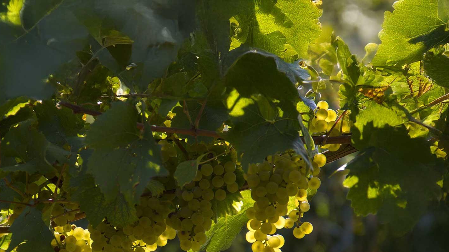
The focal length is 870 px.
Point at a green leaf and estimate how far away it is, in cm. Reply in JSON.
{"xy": [392, 176], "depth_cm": 108.8}
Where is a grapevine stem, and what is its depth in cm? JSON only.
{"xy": [197, 130], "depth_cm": 111.8}
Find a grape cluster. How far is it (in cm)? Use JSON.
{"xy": [276, 200], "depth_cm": 112.3}
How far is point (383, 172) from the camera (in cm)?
108.8
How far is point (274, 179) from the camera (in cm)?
111.8
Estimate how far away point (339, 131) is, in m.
1.189
